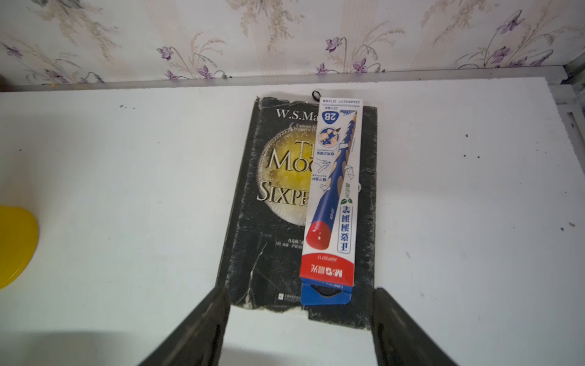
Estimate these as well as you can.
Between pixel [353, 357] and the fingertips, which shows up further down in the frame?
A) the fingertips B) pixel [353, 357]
B

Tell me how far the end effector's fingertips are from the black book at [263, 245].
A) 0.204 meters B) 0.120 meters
B

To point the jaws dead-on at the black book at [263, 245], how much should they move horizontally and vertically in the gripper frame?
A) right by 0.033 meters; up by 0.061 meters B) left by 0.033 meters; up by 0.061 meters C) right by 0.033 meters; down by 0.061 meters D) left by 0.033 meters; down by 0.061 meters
D

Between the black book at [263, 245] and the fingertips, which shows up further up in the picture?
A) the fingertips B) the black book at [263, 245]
B

